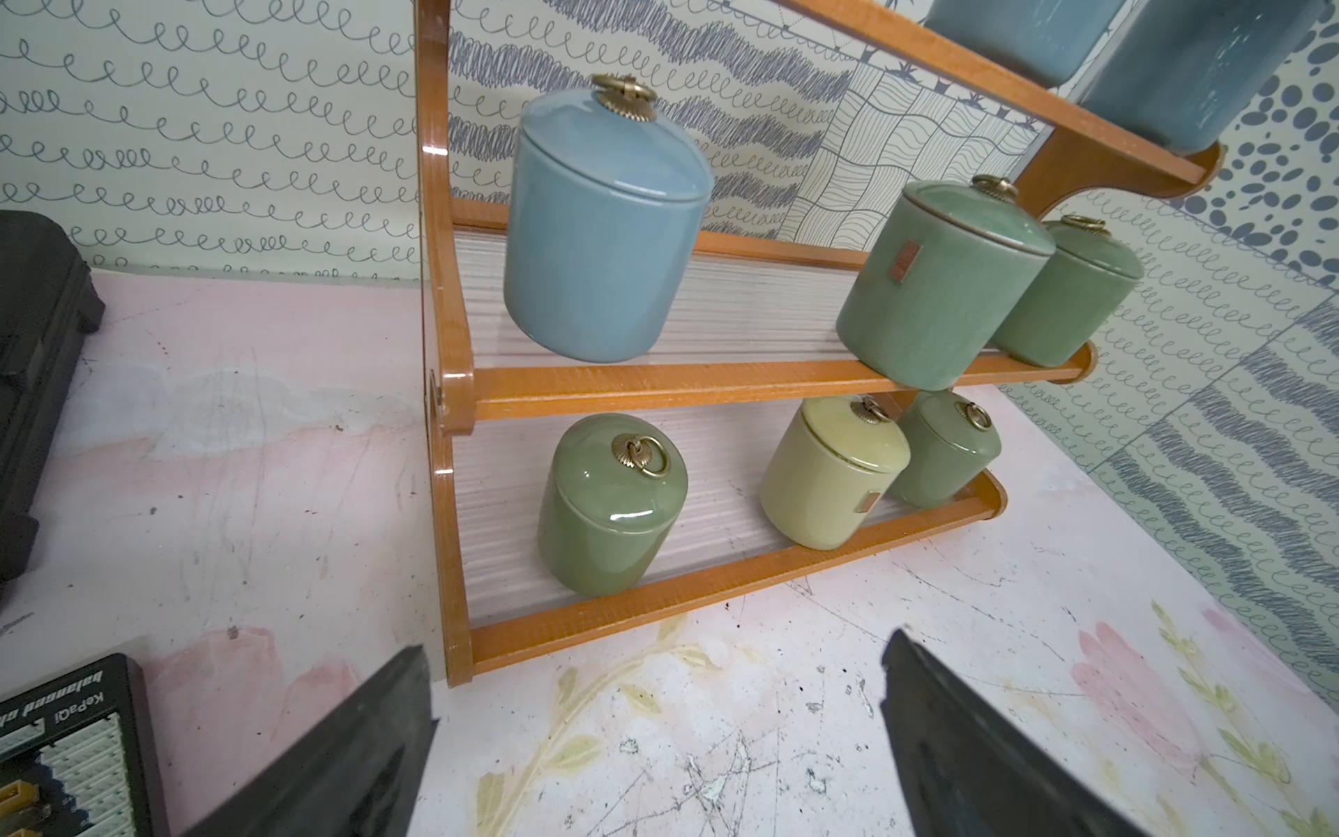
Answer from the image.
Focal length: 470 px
Find the distance between the cream canister seen at (x=833, y=470) and the camera. I need it in cm.
=> 30.7 cm
Give me the depth of the sage green canister seen at (x=612, y=508). I need it in cm.
=> 23.1 cm
What's the end-to-end length of the cream canister seen at (x=833, y=470) in cm?
=> 10.9 cm
Could you work out the distance between the sage green canister seen at (x=612, y=508) and the cream canister seen at (x=833, y=470) in cm?
=> 15.6 cm
